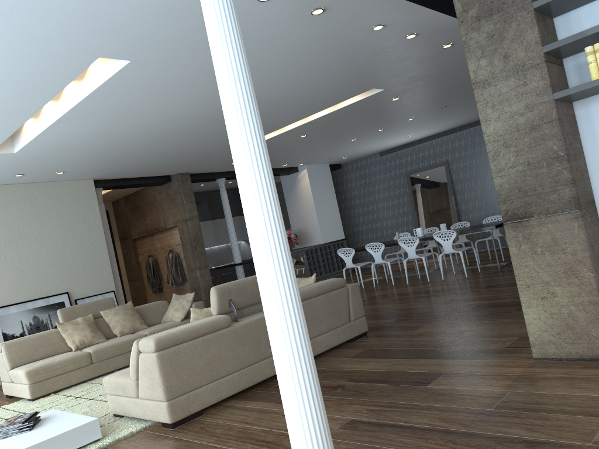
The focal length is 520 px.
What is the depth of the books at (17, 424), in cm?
411.8
